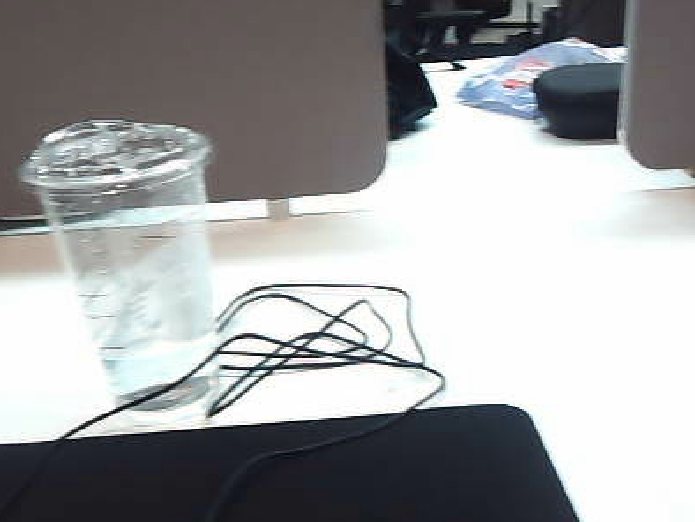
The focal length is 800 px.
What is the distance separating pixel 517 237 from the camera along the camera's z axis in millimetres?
642

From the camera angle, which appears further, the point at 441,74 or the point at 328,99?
the point at 441,74

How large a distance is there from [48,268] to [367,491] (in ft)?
1.308

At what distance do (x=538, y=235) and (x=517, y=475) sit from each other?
308mm

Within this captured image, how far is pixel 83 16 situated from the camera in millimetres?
642

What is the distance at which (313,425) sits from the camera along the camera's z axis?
1.357ft

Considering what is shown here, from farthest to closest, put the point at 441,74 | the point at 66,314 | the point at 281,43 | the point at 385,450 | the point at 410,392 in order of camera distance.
the point at 441,74 > the point at 281,43 > the point at 66,314 > the point at 410,392 > the point at 385,450

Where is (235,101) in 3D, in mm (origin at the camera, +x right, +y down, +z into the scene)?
(-94, -133, 673)

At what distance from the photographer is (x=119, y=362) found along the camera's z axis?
0.425m

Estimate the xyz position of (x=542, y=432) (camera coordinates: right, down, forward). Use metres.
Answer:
(0.098, 0.087, 0.404)

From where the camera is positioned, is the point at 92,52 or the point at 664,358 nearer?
the point at 664,358

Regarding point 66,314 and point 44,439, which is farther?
point 66,314

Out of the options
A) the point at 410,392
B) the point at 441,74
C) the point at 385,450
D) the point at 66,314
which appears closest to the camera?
the point at 385,450

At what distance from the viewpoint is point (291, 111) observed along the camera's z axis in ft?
2.222

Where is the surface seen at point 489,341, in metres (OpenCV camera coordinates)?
(0.087, 0.049, 0.495)

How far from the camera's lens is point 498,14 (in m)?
3.527

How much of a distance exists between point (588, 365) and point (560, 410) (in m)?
0.050

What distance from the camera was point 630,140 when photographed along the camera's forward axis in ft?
2.289

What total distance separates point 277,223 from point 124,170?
0.340 meters

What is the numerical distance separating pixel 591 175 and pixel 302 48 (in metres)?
0.305

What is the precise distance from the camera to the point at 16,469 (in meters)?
0.395

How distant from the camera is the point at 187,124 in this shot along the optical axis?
0.681 metres

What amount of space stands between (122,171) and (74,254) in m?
0.051
